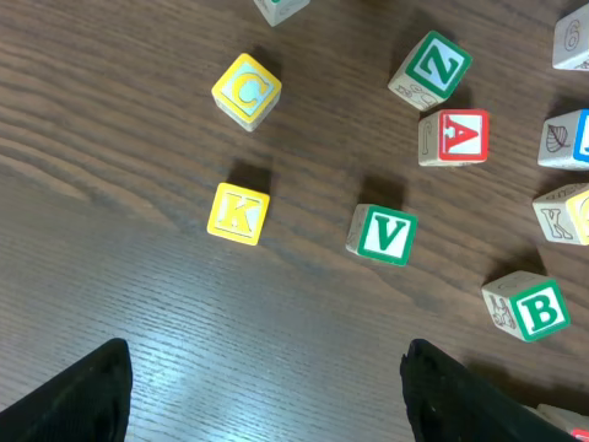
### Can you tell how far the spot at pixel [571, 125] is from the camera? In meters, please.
0.245 m

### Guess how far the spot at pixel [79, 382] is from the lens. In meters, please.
0.068 m

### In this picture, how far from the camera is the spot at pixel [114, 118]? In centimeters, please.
24.4 cm

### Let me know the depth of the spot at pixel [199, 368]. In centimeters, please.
25.5 cm

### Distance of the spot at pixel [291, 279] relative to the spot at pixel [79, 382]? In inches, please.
7.6 in

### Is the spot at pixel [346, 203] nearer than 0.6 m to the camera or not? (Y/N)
Y

